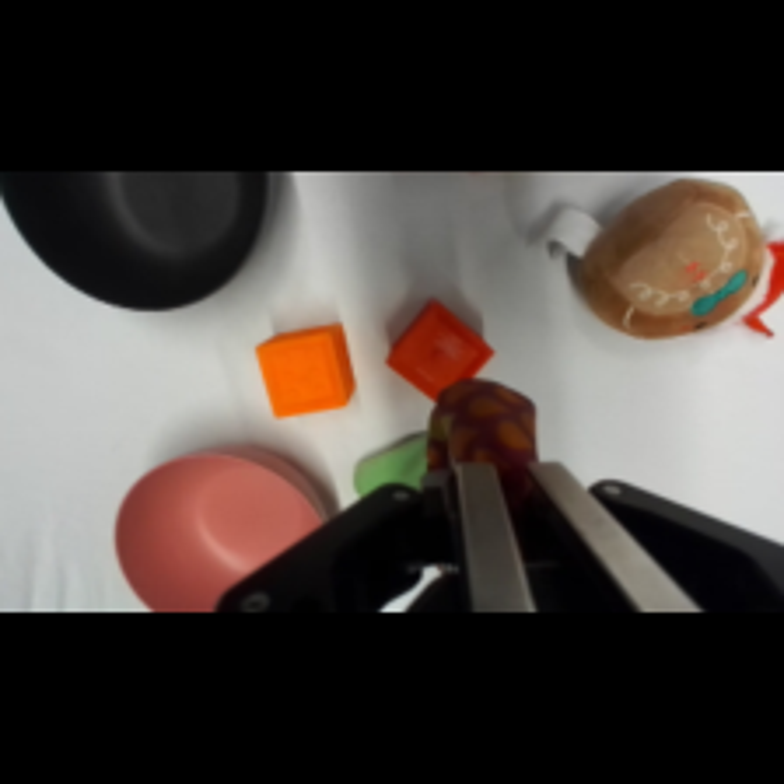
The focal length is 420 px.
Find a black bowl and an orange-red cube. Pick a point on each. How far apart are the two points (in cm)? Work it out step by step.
Black bowl: at (138, 239), depth ≈ 32.7 cm
Orange-red cube: at (309, 372), depth ≈ 30.5 cm
Gap in the image plane ≈ 17.2 cm
Depth gap = 32.7 − 30.5 = 2.2 cm
Straight-line distance = √(gap in the image plane² + depth gap²) = √(17.2² + 2.2²) = 17.3 cm
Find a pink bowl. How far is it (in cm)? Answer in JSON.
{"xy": [197, 526], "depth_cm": 39.1}
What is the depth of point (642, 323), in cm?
26.9
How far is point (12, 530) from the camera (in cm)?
41.0
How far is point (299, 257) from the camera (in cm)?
33.0
